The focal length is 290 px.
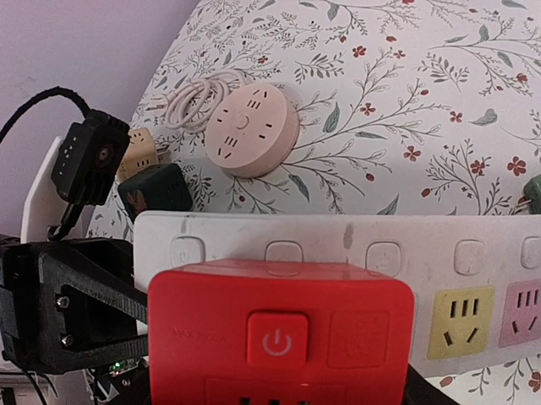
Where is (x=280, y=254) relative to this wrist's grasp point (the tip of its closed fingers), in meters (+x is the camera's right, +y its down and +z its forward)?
(0.002, -0.031, 0.025)

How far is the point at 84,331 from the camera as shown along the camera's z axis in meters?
0.119

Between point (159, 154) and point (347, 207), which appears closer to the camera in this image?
point (347, 207)

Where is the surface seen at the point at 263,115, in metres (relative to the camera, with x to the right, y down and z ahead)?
(-0.008, -0.084, 0.273)

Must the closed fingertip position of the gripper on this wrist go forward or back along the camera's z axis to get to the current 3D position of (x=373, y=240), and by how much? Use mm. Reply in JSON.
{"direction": "forward", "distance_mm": 22}

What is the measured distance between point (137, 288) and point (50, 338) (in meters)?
0.059

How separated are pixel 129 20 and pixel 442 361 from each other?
0.662 m

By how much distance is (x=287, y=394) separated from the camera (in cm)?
5.3

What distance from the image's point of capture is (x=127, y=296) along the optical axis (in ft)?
0.375

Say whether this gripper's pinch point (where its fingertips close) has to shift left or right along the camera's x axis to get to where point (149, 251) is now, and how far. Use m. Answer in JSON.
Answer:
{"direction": "left", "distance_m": 0.058}

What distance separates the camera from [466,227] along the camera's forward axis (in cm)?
10.7

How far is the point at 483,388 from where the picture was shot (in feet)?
0.459

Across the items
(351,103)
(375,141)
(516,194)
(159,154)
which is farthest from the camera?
(159,154)

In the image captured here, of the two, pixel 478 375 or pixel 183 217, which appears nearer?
pixel 183 217

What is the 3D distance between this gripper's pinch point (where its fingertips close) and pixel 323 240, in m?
0.048

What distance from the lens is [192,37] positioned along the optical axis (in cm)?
46.1

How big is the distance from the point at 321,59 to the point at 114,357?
329mm

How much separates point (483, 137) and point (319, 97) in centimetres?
16.6

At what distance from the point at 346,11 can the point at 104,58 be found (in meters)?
0.431

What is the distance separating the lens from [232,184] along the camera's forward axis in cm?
30.5

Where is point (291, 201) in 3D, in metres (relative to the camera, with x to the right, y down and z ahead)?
(0.018, 0.000, 0.266)

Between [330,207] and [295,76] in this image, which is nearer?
[330,207]

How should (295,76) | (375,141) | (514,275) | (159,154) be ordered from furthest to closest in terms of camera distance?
(159,154) > (295,76) > (375,141) > (514,275)

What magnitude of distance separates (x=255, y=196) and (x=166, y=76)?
0.327m

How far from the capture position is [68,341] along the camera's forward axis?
11.0cm

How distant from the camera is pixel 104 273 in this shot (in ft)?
0.389

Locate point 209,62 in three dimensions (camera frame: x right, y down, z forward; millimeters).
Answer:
(-96, -213, 403)
